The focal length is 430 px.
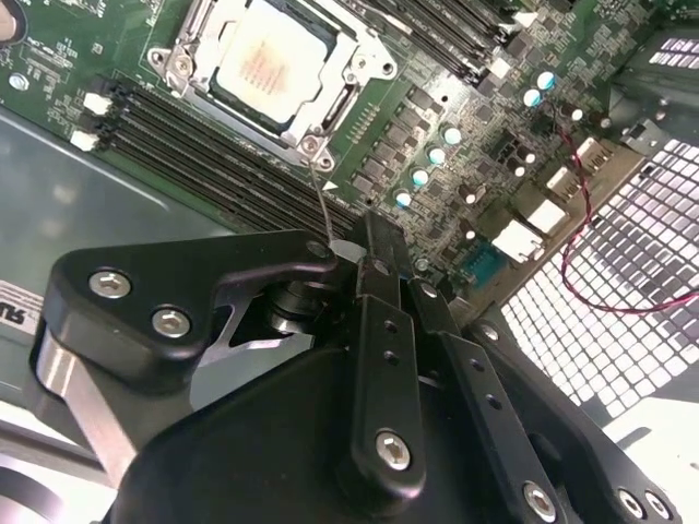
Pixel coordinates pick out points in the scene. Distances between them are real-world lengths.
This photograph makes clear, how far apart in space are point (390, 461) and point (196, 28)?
204 mm

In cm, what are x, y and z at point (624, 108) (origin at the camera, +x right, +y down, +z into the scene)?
(13.9, -7.6, 21.5)

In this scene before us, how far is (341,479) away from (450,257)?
0.702ft

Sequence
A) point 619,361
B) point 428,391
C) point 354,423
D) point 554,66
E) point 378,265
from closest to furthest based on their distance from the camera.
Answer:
point 354,423, point 428,391, point 378,265, point 619,361, point 554,66

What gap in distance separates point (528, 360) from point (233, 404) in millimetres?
77

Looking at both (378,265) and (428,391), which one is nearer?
(428,391)

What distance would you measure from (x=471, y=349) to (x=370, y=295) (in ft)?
0.085

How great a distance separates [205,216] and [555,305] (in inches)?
7.52

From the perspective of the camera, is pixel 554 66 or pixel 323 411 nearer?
pixel 323 411

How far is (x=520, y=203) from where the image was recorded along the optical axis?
0.233m

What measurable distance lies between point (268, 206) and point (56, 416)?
0.584ft

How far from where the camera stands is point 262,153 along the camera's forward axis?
0.230m

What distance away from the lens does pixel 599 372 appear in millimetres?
167

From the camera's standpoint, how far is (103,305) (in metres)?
0.066

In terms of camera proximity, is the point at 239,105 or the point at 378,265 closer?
the point at 378,265

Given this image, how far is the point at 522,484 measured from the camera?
0.216 ft

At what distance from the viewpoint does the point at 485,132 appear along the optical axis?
22.7cm

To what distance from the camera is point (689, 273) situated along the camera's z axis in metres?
0.154

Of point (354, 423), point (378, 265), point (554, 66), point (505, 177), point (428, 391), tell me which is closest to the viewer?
point (354, 423)

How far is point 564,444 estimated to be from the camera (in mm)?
91

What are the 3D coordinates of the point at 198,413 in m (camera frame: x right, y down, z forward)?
(-0.023, 0.023, 0.065)

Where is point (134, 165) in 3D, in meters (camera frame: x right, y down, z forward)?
(-0.115, -0.051, 0.231)

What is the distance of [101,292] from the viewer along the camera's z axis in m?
0.069
